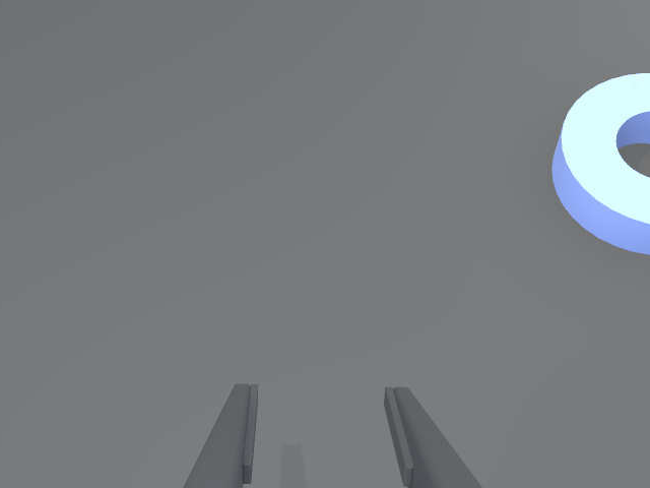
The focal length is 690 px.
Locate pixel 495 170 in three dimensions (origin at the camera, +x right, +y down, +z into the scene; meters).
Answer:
(0.068, -0.029, 0.277)

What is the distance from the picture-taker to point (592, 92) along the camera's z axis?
26.8cm

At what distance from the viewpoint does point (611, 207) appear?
0.791ft

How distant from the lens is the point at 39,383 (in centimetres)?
24.9

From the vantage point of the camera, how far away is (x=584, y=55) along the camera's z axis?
0.993ft

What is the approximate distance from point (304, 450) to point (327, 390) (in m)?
0.022

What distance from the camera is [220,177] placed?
0.947ft

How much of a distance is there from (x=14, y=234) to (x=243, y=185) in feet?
0.321

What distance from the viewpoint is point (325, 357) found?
0.243 meters

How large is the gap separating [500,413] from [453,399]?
15 millimetres

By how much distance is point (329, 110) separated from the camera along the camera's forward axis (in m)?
0.301

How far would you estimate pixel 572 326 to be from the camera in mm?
241

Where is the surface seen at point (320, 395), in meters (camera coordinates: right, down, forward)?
(-0.002, 0.052, 0.237)

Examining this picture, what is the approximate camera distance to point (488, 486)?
217 millimetres

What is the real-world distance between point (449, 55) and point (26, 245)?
200 millimetres

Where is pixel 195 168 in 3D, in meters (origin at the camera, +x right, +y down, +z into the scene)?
(-0.055, -0.032, 0.292)
